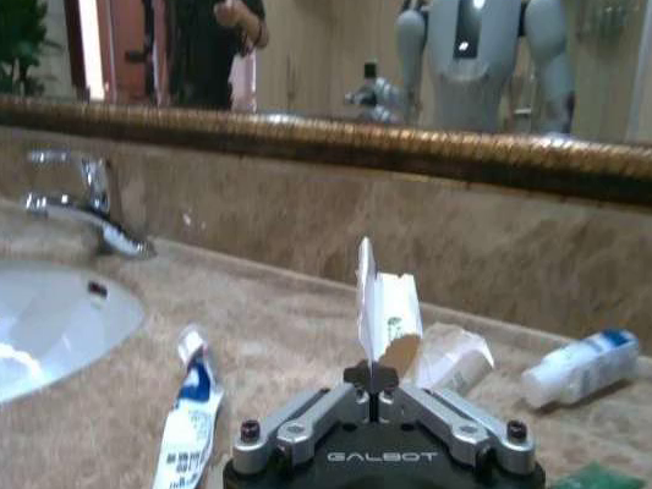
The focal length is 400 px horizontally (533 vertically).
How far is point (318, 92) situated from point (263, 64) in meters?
0.629

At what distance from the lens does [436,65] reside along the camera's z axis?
1.198 metres

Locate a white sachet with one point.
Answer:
(383,314)

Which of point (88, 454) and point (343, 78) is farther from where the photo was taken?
point (343, 78)

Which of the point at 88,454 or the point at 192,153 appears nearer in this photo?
the point at 88,454

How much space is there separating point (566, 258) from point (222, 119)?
0.503 meters

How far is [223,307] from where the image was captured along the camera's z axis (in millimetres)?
517

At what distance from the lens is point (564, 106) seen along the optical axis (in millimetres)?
1120

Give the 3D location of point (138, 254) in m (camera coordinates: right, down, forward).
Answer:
(-0.298, 0.013, 0.651)

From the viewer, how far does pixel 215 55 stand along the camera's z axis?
5.326 feet

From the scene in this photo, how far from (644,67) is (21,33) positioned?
2.218 meters

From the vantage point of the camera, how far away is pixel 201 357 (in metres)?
0.369

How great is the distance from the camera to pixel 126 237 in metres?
0.653

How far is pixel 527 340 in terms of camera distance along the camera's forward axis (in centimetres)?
45.1

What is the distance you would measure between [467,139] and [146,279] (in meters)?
0.468

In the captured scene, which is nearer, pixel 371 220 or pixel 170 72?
pixel 371 220

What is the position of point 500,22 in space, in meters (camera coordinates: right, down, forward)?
(0.513, -0.489, 1.139)

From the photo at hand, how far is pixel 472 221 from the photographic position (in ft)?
1.602
